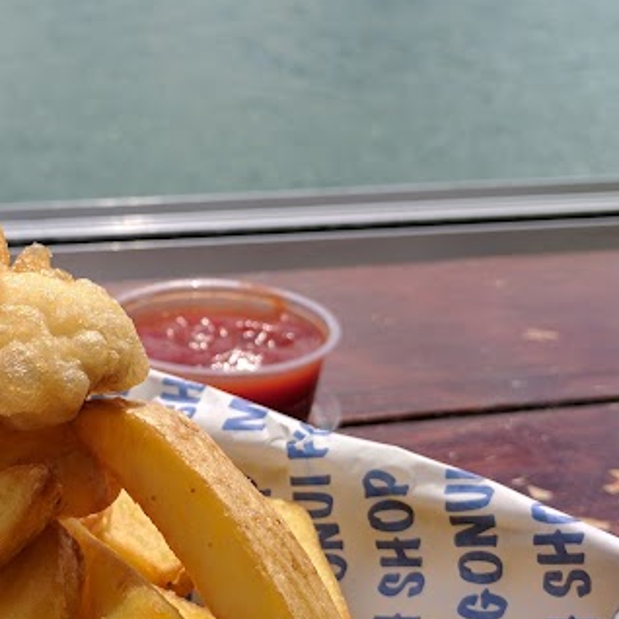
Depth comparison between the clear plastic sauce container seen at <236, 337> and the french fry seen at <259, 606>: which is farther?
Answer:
The clear plastic sauce container lies farther out.
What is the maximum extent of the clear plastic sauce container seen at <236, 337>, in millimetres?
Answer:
About 63 millimetres.
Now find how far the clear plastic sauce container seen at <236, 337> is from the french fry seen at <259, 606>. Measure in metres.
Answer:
I'd say 0.223 metres.
